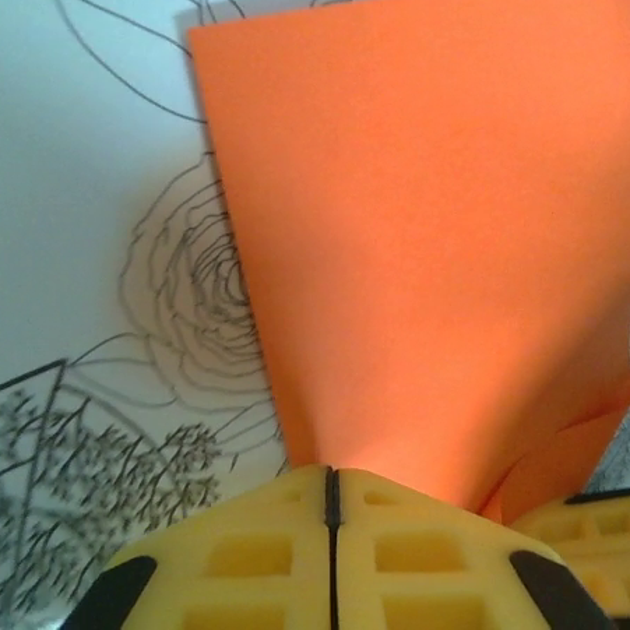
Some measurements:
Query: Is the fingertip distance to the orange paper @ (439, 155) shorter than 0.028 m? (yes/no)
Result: No.
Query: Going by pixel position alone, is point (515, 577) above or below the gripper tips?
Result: Below.
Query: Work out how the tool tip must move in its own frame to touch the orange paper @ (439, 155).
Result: Right: 0.018 m, up: 0.053 m, forward: 0.024 m.
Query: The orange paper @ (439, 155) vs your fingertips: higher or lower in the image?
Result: Higher.
